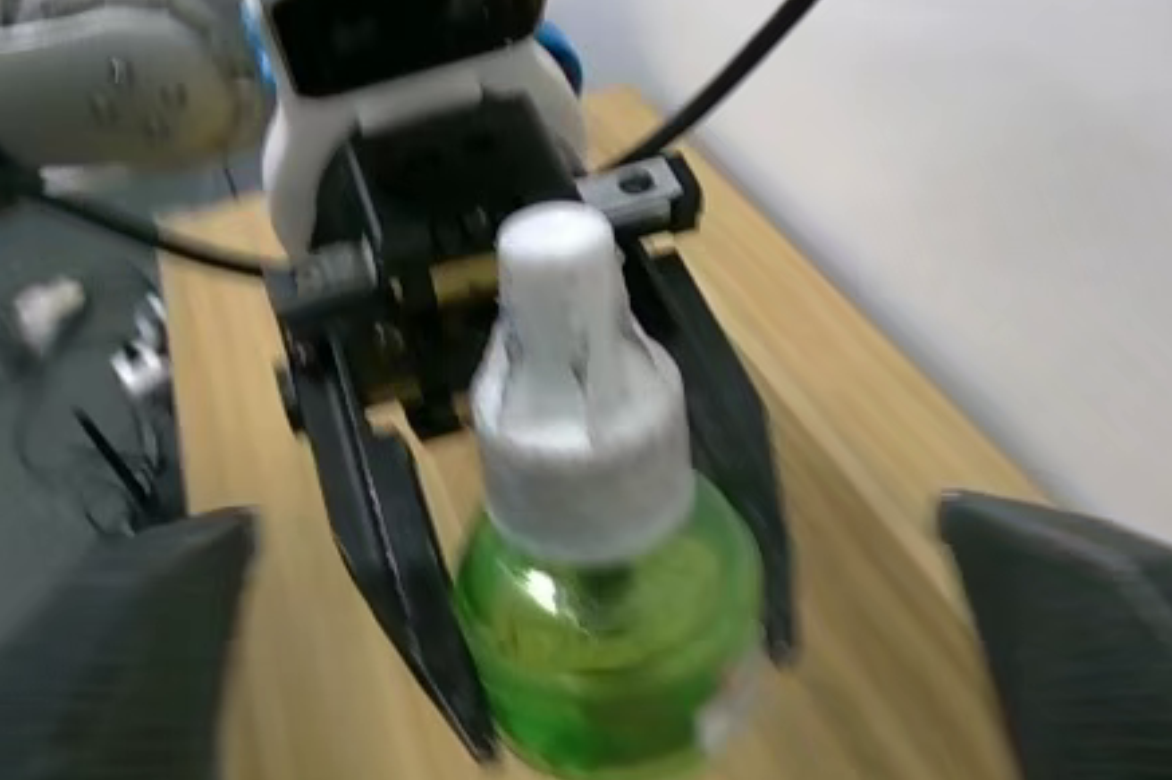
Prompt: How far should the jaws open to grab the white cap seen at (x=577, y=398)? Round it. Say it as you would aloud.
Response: Three centimetres

